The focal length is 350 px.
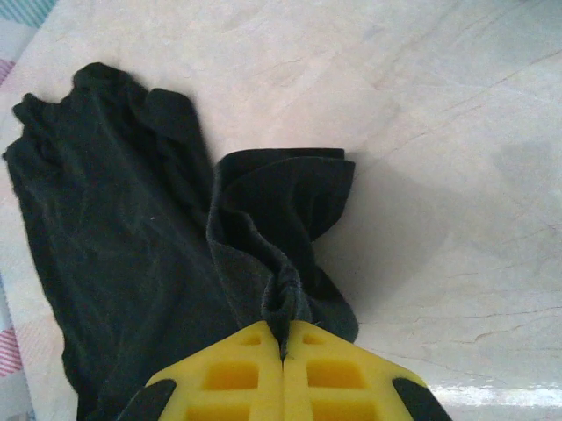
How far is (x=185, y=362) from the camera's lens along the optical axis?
6.9 centimetres

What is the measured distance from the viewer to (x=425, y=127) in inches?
8.35

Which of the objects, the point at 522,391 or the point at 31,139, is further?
the point at 31,139

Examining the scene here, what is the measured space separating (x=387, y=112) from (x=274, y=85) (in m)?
0.094

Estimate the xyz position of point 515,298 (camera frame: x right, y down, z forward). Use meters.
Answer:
(0.136, 0.050, 0.196)

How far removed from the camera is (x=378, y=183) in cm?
23.3

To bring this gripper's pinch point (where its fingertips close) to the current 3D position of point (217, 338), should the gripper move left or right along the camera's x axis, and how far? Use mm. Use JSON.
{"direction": "left", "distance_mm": 54}

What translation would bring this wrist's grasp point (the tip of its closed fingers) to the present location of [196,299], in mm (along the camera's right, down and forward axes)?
(-75, 45, 221)

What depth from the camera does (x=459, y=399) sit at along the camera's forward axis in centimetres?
21.9

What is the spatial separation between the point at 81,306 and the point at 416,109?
1.412ft

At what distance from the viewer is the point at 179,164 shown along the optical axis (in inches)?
12.65

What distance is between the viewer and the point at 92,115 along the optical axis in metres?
0.377

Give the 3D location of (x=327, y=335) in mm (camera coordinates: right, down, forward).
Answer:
(12, 29, 81)

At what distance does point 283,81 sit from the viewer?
10.41 inches

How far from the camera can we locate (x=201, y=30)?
0.304 meters

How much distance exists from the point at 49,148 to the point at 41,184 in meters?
0.047

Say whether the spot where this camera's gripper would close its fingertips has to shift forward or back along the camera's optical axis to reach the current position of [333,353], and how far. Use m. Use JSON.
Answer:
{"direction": "back", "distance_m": 0.021}

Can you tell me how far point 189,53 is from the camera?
31.6cm

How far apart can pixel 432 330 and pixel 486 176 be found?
10.3 cm

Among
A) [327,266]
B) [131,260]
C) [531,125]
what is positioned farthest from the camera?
[131,260]

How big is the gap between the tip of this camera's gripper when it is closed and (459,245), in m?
0.160

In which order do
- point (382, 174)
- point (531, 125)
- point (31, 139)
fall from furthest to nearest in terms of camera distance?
point (31, 139)
point (382, 174)
point (531, 125)

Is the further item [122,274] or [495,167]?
[122,274]

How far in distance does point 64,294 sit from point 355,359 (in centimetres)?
48.4

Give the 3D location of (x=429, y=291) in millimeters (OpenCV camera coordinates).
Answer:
(99, 52, 222)

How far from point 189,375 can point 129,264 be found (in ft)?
1.072

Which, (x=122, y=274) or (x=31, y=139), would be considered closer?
(x=122, y=274)
